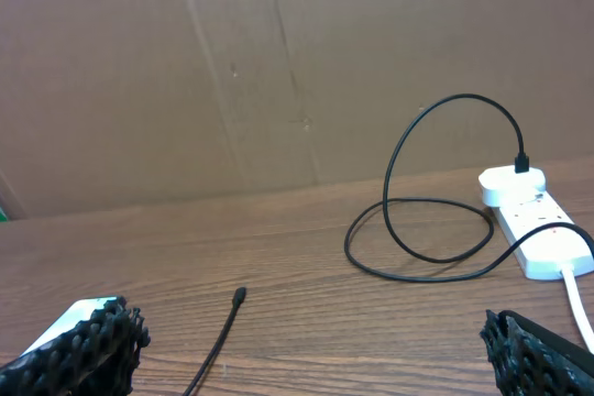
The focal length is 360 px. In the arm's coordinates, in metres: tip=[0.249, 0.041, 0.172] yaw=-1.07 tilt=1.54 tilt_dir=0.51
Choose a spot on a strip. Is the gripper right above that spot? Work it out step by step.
Strip: pixel (539, 255)
Going straight down, the gripper lands: below the picture
Offset right in the picture ~ 0.175 m
Offset up in the picture ~ 0.207 m
Picture right, in the arm's axes = (cos(yaw), sin(yaw)) = (cos(-1.07), sin(-1.07)) = (0.480, -0.877)
Picture up, in the arm's axes = (-sin(yaw), cos(yaw)) = (0.877, 0.480)
Move = offset right * picture right + offset up * picture up = 0.175 * (0.480, -0.877) + 0.207 * (0.877, 0.480) = (0.266, -0.054) m
Goal = tip + move = (0.249, 0.041) + (0.266, -0.054) = (0.515, -0.013) m
Length of the move = sqrt(0.266**2 + (-0.054)**2) = 0.271 m
Lined up (within 0.02 m)? 0.271 >= 0.02, so no
